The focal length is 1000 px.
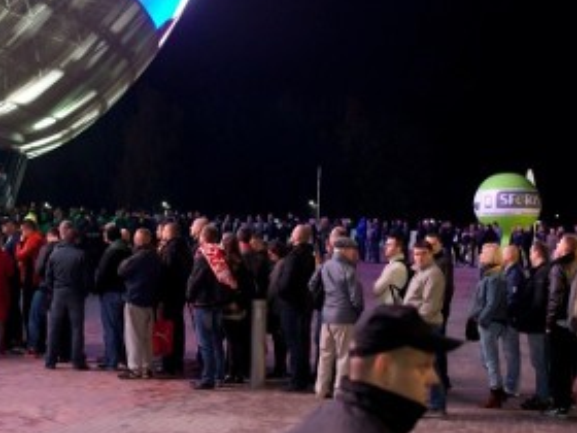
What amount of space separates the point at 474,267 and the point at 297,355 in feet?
92.0

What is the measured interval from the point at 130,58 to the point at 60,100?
3463 mm

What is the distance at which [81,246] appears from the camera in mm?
12726

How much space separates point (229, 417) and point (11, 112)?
28.9m

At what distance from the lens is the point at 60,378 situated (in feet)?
39.0

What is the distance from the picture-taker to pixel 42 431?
9.04m

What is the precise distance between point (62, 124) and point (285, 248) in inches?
1254

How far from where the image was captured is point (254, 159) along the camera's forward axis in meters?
76.3

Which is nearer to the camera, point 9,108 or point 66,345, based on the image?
point 66,345

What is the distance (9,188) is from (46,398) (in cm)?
3458

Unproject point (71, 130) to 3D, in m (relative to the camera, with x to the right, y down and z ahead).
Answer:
(-9.93, -3.91, 45.38)

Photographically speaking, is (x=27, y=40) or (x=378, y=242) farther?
(x=378, y=242)

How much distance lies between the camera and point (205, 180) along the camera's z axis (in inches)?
2947

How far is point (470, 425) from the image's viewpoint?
970 cm

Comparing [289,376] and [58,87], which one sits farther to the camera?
[58,87]

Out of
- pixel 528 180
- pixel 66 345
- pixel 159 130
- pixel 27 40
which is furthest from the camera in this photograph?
pixel 159 130

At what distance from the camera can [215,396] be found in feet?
36.1

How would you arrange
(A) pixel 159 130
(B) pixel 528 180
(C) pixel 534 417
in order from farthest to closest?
(A) pixel 159 130
(B) pixel 528 180
(C) pixel 534 417

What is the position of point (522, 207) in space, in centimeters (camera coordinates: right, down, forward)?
(849, -34, 3625)

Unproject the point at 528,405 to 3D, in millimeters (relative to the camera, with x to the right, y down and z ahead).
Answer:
(2533, 1987, 10591)

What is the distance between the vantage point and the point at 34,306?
13.7m

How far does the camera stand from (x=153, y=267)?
11887 millimetres

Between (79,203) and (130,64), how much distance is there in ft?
117
